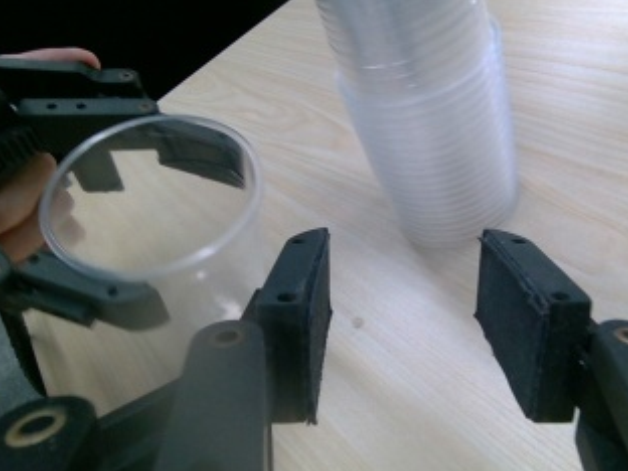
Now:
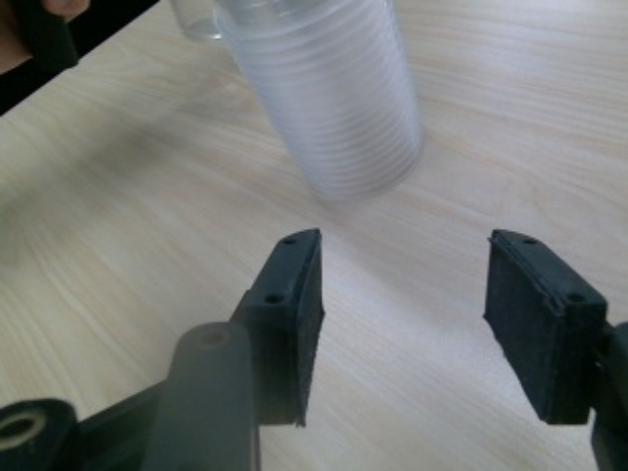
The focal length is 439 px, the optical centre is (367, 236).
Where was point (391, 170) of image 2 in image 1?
[489, 222]
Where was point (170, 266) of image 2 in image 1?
hidden
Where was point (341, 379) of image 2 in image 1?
[443, 431]
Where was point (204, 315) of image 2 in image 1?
hidden
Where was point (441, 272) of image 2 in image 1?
hidden
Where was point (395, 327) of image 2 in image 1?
[496, 383]
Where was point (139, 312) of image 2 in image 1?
hidden
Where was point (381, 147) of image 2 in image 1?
[482, 202]
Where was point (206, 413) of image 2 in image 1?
on the gripper
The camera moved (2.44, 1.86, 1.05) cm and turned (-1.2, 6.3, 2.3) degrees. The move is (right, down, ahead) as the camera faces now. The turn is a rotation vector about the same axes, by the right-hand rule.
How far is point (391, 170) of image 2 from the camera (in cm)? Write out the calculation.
In image 1: (489, 222)
Lens distortion: small
Corrected for the turn = (489, 222) rotated by (1.2, -6.3, -2.3) degrees = (438, 209)
Disparity in x = 438 - 391 = 47 px
Pixels from centre = 438 - 367 = 71 px
Depth = (focal length * move right - pixels from centre * move ahead) / disparity = (439 * 2.44 - 71 * 1.05) / 47 = (1071.16 - 74.55) / 47 = 996.61 / 47 = 21.2 cm
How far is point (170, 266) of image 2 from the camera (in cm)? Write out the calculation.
In image 1: hidden, so can't triangulate
Depth by eye ~ 23.3 cm
